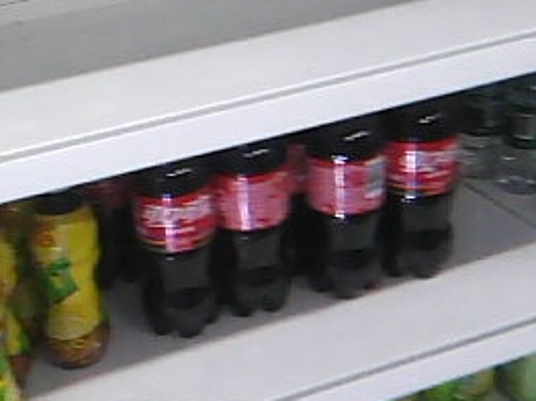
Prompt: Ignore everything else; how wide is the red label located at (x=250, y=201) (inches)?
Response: ~2.7 in

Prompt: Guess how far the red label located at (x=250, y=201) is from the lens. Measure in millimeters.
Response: ~970 mm

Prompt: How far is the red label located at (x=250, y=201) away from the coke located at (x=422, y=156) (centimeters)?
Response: ~18.0 cm

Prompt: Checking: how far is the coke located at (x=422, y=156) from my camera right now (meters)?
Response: ~0.999 m

